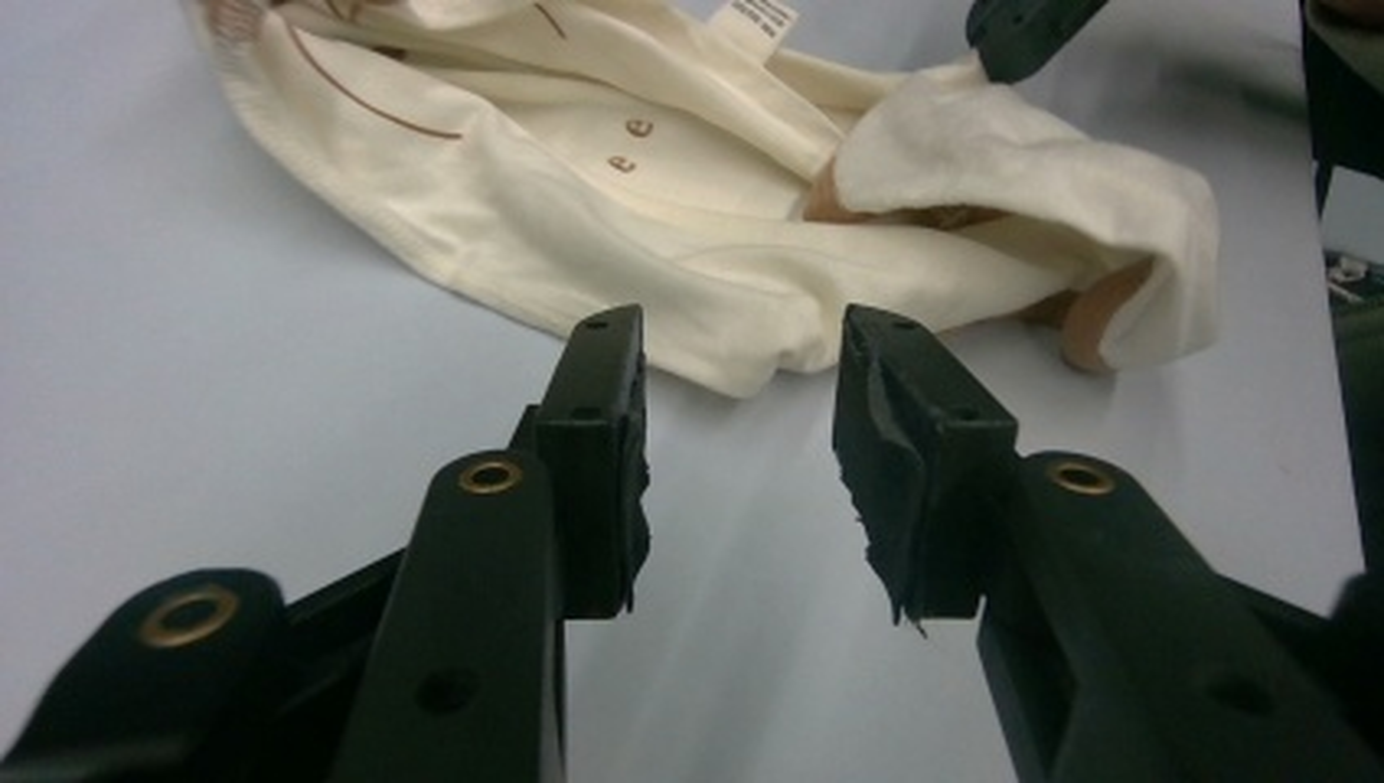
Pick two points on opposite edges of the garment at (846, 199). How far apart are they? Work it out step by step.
True size ≈ 21.9 cm
Edge pixels: (321, 199), (1212, 199)
Size in pixels = 1212 − 321 = 891 px
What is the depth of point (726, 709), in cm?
13.5
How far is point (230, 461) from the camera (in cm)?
14.6
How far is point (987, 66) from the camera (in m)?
0.22
